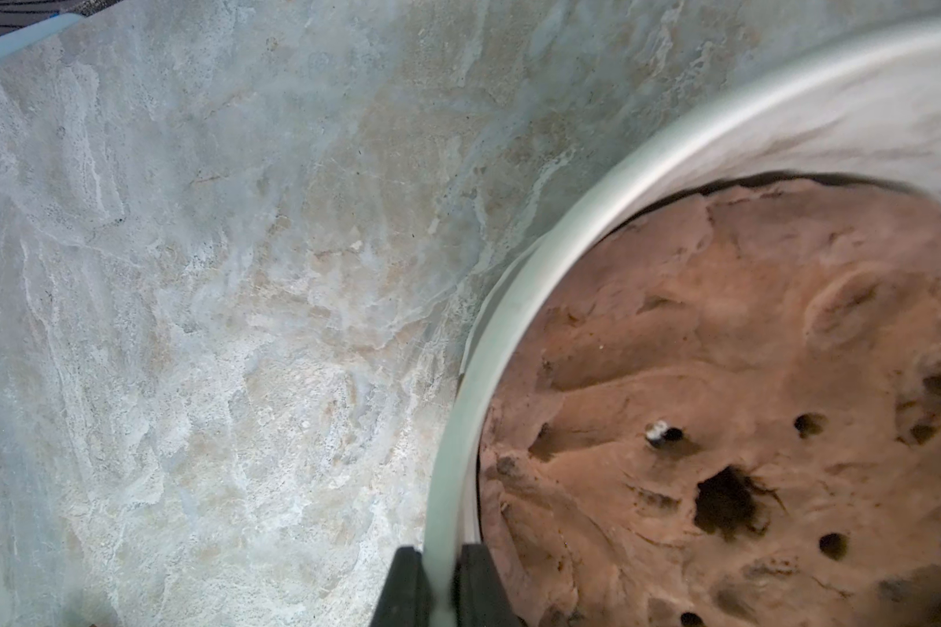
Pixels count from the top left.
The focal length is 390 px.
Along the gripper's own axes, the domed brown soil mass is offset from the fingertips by 9.2 centimetres to the right, 4.6 centimetres up and 3.4 centimetres forward.
